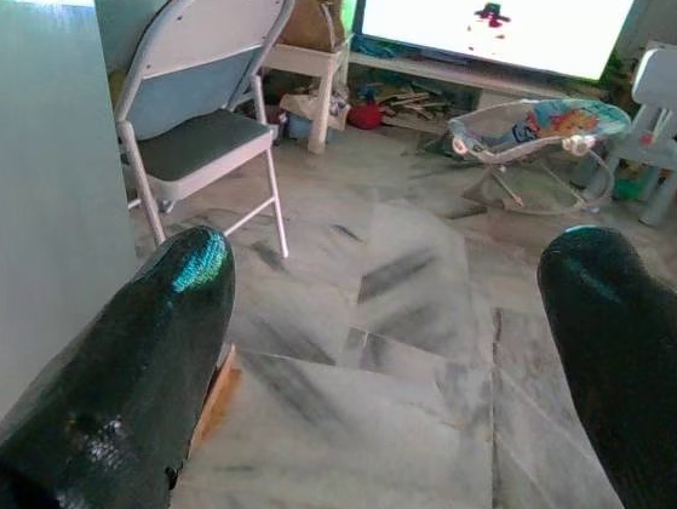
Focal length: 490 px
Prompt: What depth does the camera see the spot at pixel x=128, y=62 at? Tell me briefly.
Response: The depth of the spot at pixel x=128, y=62 is 75.0 cm.

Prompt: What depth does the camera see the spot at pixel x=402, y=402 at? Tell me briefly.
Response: The depth of the spot at pixel x=402, y=402 is 102.2 cm.

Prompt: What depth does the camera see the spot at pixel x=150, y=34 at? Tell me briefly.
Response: The depth of the spot at pixel x=150, y=34 is 71.2 cm.

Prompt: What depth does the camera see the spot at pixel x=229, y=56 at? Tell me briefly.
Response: The depth of the spot at pixel x=229, y=56 is 94.9 cm.

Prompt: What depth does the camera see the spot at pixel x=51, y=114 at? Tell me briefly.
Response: The depth of the spot at pixel x=51, y=114 is 50.4 cm.

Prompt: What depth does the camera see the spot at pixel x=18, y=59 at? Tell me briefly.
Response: The depth of the spot at pixel x=18, y=59 is 44.6 cm.

